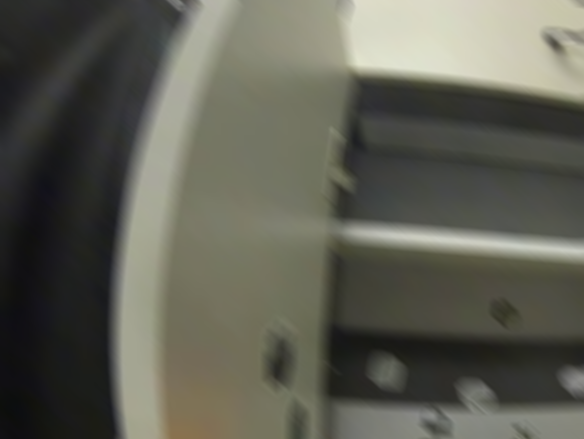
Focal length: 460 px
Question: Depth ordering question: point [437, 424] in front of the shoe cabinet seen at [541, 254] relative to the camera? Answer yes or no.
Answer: no

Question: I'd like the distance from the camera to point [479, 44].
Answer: Depth: 37.3 cm.

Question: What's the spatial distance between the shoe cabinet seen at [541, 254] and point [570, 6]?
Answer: approx 31.5 cm

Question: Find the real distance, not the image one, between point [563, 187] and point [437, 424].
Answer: roughly 42.8 cm

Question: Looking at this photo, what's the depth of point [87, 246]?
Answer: Close to 64.5 cm.

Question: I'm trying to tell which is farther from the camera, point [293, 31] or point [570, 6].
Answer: Point [570, 6] sits farther back.

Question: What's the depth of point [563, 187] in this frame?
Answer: 54.2 cm or so.

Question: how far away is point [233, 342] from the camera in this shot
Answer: The camera is 15.5 cm from point [233, 342].

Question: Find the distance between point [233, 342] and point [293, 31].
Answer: About 15.2 cm apart.

